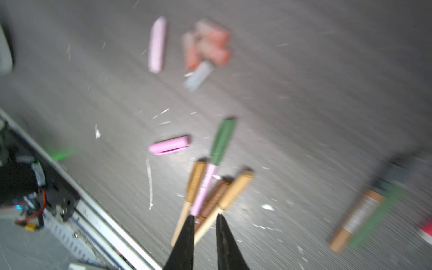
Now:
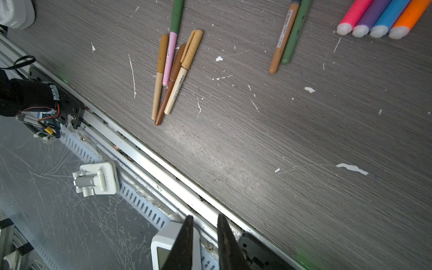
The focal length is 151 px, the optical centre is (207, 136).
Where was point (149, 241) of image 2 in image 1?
out of view
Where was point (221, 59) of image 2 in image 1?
[269, 208]
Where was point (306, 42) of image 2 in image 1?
[379, 230]
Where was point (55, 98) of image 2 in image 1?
[39, 182]
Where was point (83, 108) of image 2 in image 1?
[77, 199]
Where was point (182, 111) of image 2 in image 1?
[211, 245]
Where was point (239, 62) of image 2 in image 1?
[292, 220]
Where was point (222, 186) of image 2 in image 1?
out of view
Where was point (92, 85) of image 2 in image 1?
[91, 175]
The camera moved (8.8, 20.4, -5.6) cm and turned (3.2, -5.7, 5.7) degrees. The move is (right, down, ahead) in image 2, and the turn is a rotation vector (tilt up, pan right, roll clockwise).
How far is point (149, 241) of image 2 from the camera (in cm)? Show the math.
Match in image 1: out of view, so can't triangulate
Depth ~ 32.0 cm
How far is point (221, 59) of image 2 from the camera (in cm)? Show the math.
Match in image 1: (269, 208)
Lens distortion: small, but non-square pixels can throw off triangulation
Depth ~ 24.0 cm
